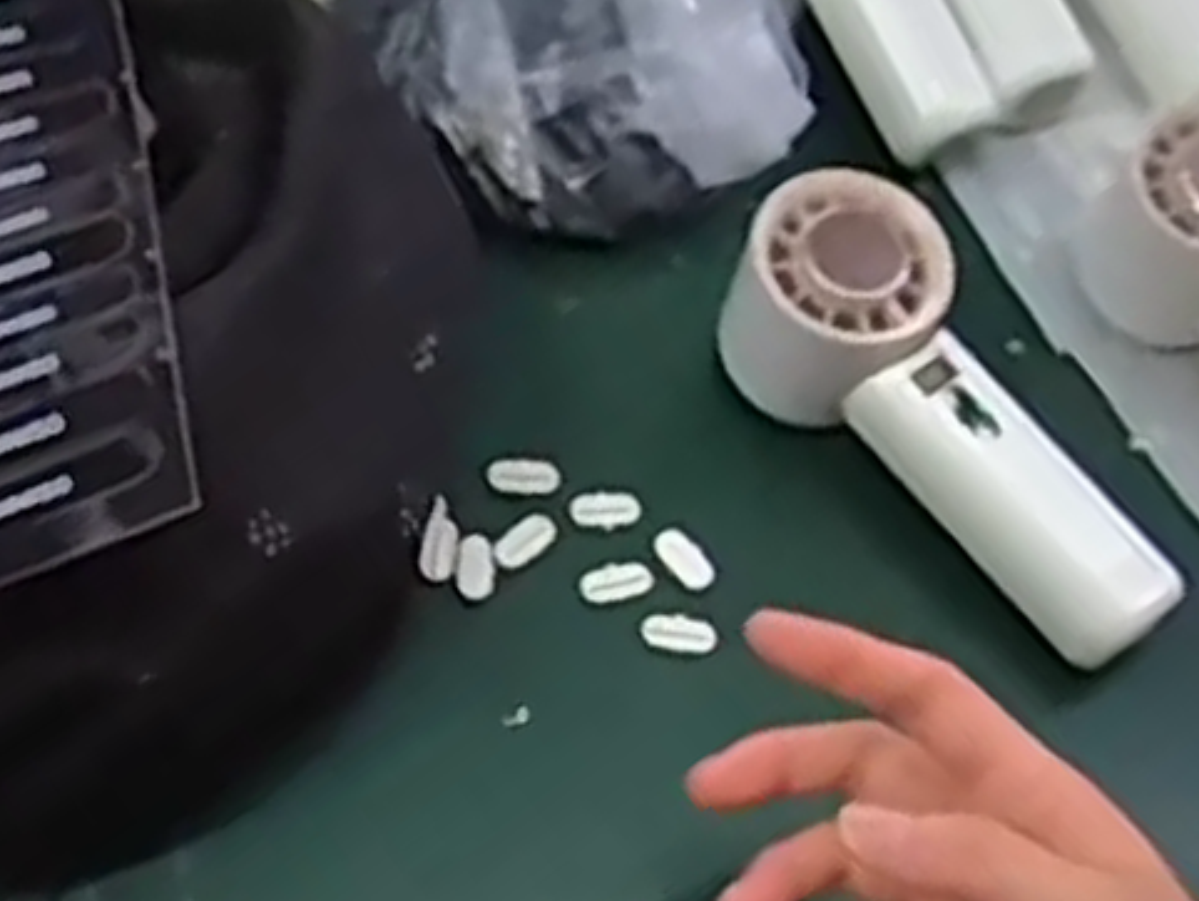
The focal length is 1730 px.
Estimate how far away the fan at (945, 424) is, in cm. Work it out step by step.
Edges: (751, 220), (1157, 624)
True span ≈ 16.6 cm
Span in the image = √((1157 − 751)² + (624 − 220)²) = 573 px
Distance from the camera = focal length × true span / span in the image = 1730 × 16.6 / 573 = 50.1 cm
